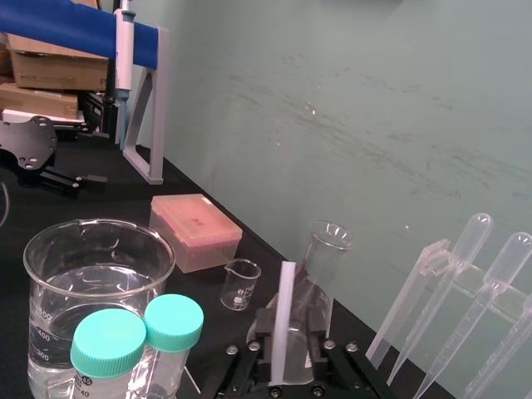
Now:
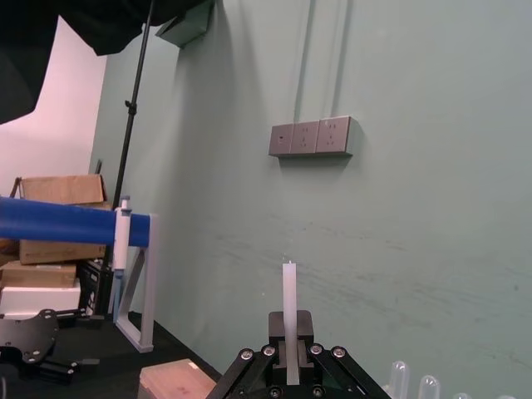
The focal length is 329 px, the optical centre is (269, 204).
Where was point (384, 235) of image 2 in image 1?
[434, 90]
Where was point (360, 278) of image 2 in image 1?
[392, 137]
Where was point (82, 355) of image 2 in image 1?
[90, 178]
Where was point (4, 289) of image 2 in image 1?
[4, 111]
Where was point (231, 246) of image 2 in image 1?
[248, 89]
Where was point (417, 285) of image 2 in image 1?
[458, 151]
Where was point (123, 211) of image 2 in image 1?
[124, 14]
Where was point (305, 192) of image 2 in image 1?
[347, 27]
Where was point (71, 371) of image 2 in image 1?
[76, 184]
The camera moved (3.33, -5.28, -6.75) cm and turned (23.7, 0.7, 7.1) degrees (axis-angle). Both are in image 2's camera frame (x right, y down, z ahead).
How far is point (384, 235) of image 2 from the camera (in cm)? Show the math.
Match in image 1: (434, 90)
Lens distortion: small
With the camera's turn undone = (434, 90) rotated by (-23.7, -0.7, -7.1) degrees = (413, 213)
Shift in x = 413 - 384 = 29 px
Pixels from centre = 413 - 269 = 144 px
Depth = (focal length * move right - pixels from centre * move ahead) / shift = (329 * 3.33 - 144 * (-6.75)) / 29 = (1095.57 - (-972)) / 29 = 2067.57 / 29 = 71.3 cm
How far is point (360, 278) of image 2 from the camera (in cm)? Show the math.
Match in image 1: (392, 137)
Lens distortion: small
With the camera's turn undone = (392, 137) rotated by (-23.7, -0.7, -7.1) degrees = (386, 260)
Shift in x = 386 - 360 = 26 px
Pixels from centre = 386 - 269 = 117 px
Depth = (focal length * move right - pixels from centre * move ahead) / shift = (329 * 3.33 - 117 * (-6.75)) / 26 = (1095.57 - (-789.75)) / 26 = 1885.32 / 26 = 72.5 cm
